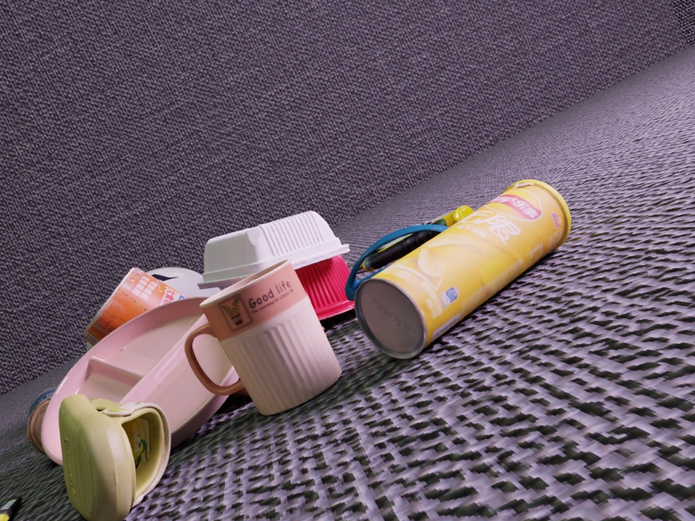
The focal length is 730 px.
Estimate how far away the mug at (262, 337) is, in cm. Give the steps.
Edge pixels: (229, 286), (286, 411)
True size parallel to the image plane ≈ 11.5 cm
Size in pixels = √((286 − 229)² + (411 − 286)²) = 137 px
Depth = focal length × true size / size in pixels = 730 × 11.5 / 137 = 61.3 cm
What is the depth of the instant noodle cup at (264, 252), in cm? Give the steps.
Edge pixels: (199, 285), (347, 245)
True size parallel to the image plane ≈ 18.2 cm
Size in pixels = √((347 − 199)² + (285 − 245)²) = 153 px
Depth = focal length × true size / size in pixels = 730 × 18.2 / 153 = 86.8 cm
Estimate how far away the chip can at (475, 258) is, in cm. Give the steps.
Edge pixels: (366, 334), (561, 195)
True size parallel to the image plane ≈ 20.0 cm
Size in pixels = √((561 − 366)² + (334 − 195)²) = 239 px
Depth = focal length × true size / size in pixels = 730 × 20.0 / 239 = 61.1 cm
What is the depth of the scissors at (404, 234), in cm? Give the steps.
Edge pixels: (368, 247), (457, 217)
True size parallel to the image plane ≈ 16.3 cm
Size in pixels = √((457 − 368)² + (247 − 217)²) = 94 px
Depth = focal length × true size / size in pixels = 730 × 16.3 / 94 = 126.6 cm
